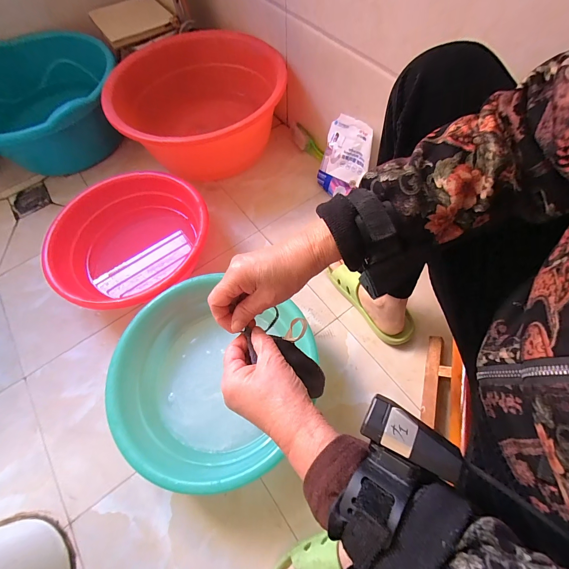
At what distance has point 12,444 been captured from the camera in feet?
1.793

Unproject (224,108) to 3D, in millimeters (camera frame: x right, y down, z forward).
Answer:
(-193, -568, 941)

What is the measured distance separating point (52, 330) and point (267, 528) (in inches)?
23.43

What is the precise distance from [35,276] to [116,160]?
1.265ft

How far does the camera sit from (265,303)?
0.285 m

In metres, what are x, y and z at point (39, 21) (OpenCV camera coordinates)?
(-0.714, -0.766, 0.849)

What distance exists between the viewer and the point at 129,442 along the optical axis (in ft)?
1.417

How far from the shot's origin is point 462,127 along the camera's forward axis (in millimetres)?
248

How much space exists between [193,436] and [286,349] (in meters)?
0.312

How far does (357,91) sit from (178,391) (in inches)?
27.70

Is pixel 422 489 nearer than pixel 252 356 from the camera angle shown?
Yes

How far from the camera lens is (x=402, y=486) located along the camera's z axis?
0.199 m

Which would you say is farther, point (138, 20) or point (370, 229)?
point (138, 20)

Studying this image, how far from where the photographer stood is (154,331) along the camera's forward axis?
532mm

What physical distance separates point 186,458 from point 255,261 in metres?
0.376

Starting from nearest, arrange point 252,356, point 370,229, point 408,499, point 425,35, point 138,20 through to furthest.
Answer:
point 408,499, point 370,229, point 252,356, point 425,35, point 138,20

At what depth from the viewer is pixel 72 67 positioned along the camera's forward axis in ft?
2.941

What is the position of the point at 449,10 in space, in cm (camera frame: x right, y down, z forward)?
(23.8, -39.4, 42.0)

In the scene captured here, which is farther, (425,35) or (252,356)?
(425,35)

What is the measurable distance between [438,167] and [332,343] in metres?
0.415

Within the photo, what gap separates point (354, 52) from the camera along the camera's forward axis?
0.572m

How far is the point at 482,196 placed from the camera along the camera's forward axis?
0.815 ft

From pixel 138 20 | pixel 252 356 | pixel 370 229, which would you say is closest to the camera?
pixel 370 229
